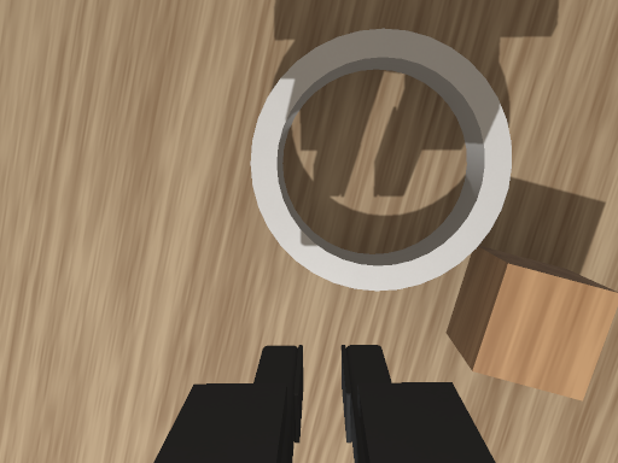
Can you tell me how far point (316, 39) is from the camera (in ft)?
0.661

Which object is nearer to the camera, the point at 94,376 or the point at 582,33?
the point at 582,33

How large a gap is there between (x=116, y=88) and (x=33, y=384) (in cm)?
13.8

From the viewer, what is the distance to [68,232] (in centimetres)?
21.7

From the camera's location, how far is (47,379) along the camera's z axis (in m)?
0.227

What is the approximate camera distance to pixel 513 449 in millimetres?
222

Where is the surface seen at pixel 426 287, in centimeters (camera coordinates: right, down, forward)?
(5.0, 2.4, 21.4)

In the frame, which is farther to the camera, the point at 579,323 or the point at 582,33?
the point at 582,33

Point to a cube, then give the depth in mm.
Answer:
(531, 322), 173 mm

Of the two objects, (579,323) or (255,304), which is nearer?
(579,323)

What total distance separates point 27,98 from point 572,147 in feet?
0.742

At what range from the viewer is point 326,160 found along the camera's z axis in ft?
0.683

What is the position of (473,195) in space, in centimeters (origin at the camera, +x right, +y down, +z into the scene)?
(6.2, -1.3, 18.9)

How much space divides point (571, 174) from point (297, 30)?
126 millimetres

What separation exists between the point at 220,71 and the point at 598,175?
0.160 metres

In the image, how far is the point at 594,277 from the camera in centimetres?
21.0

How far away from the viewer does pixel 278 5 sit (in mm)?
200

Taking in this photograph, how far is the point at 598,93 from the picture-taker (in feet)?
0.657
